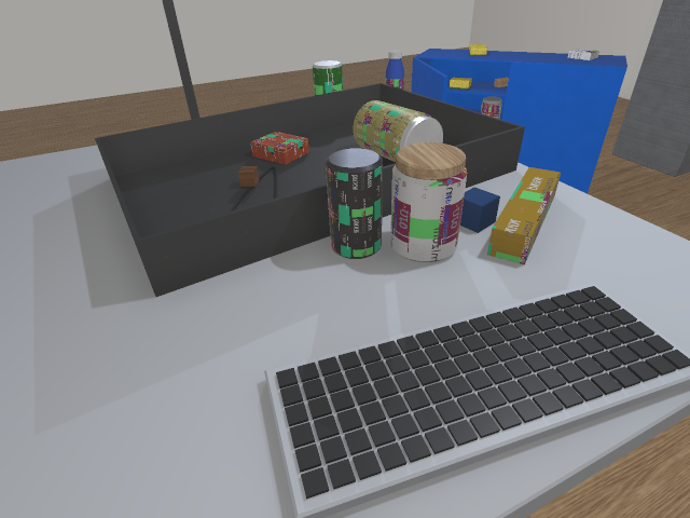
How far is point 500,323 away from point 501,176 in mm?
384

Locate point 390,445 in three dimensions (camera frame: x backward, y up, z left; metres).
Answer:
(-0.311, -0.136, -0.033)

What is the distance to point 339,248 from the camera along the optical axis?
53.2 centimetres

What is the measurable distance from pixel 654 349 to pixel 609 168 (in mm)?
2505

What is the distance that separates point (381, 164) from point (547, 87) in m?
1.595

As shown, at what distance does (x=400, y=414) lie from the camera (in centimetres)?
33.5

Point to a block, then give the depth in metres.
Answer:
(248, 176), 0.695 metres

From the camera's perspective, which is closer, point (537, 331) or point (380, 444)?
point (380, 444)

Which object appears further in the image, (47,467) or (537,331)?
(537,331)

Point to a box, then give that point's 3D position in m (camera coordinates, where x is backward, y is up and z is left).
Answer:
(523, 216), at (-0.527, 0.053, -0.220)

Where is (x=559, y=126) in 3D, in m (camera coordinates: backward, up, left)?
(-1.795, 0.556, -0.900)

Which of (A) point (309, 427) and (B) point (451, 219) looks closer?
(A) point (309, 427)

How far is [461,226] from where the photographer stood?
0.589 meters

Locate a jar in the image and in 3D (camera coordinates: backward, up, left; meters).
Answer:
(394, 128), at (-0.683, 0.208, -0.079)

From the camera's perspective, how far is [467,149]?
0.645 m

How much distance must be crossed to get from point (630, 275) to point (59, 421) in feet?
1.941

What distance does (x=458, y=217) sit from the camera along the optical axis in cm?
50.0

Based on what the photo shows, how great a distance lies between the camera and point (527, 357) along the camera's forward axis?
373mm

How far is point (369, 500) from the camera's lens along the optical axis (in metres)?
0.294

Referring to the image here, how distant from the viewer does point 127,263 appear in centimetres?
54.7
